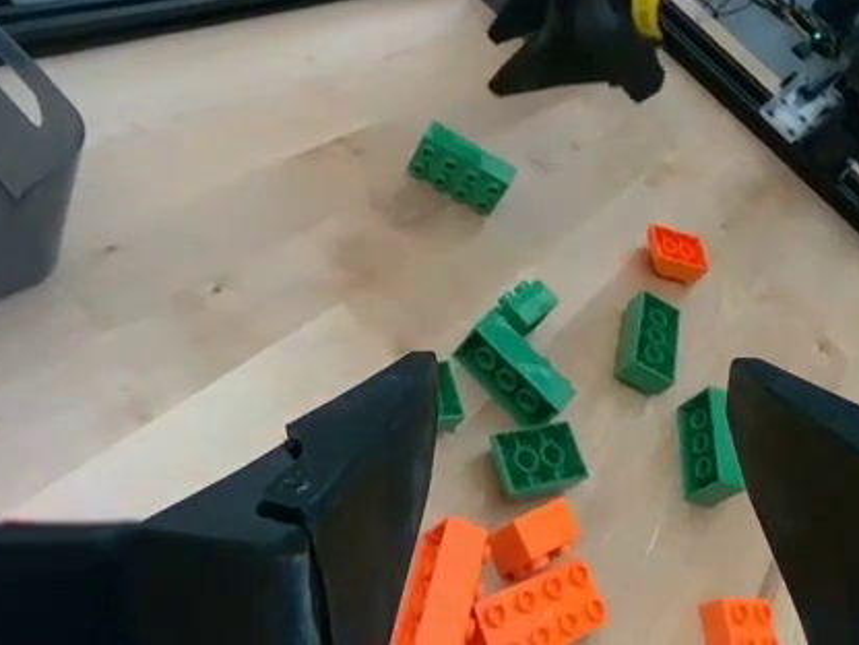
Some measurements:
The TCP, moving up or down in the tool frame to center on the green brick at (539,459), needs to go 150mm down.
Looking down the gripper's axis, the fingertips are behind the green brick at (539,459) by 196mm.
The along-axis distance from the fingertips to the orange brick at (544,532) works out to 154mm.
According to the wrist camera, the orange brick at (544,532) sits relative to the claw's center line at 159mm down.
